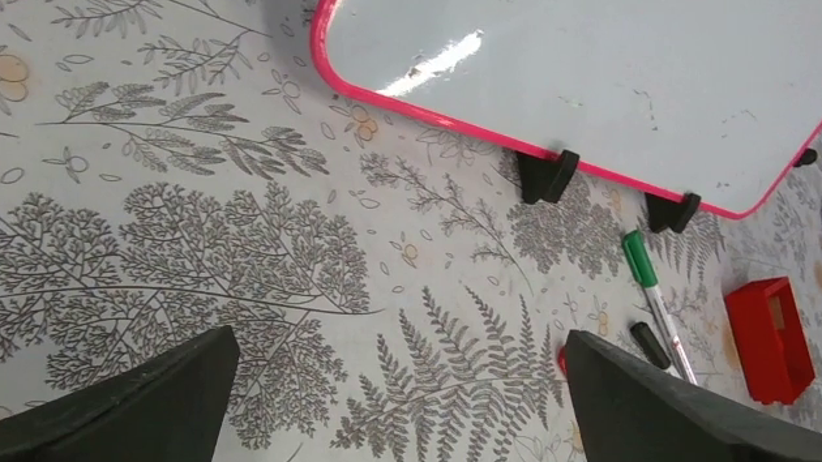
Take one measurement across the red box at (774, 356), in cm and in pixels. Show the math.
Actual size ≈ 10.4 cm
Edge pixels: (754, 282), (788, 403)
Size in pixels = sqrt((788 - 754)^2 + (403 - 282)^2) = 126 px
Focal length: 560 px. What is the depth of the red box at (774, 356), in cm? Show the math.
Distance from the camera = focal length * actual size / size in pixels = 560 * 10.4 / 126 = 46.2 cm
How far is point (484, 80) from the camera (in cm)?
27.9
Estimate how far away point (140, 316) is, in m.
0.20
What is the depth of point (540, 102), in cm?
30.2
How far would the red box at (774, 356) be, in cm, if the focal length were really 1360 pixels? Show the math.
Distance from the camera = focal length * actual size / size in pixels = 1360 * 10.4 / 126 = 112.3 cm
